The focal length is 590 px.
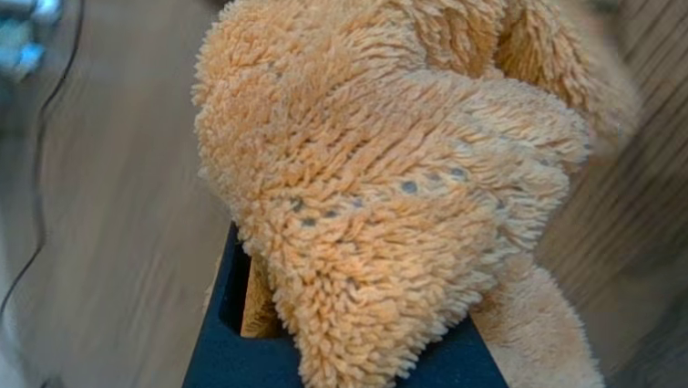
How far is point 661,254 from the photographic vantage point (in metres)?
0.27

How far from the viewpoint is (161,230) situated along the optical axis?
68.2 cm

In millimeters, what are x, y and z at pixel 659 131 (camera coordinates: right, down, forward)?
(133, -27, 268)

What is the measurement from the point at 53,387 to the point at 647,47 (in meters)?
1.06

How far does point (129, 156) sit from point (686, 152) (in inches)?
27.06

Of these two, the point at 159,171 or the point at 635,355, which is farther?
the point at 159,171

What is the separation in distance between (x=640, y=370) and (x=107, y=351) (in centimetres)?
71.7

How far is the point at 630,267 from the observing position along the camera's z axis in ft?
0.91

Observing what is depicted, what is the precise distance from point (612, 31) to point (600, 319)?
0.434ft

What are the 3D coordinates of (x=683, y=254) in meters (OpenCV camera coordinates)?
(0.138, 0.024, 0.260)

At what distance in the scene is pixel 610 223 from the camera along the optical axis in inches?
11.18

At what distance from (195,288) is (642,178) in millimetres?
449

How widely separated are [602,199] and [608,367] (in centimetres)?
7.6

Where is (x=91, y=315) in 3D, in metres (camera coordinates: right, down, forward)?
(-0.390, 0.187, 0.871)

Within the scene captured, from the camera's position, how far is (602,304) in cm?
28.6

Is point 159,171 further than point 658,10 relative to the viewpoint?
Yes

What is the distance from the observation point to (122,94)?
2.733ft

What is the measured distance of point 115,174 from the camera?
0.82 m

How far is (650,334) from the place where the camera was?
0.885 ft

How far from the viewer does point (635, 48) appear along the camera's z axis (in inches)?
10.88
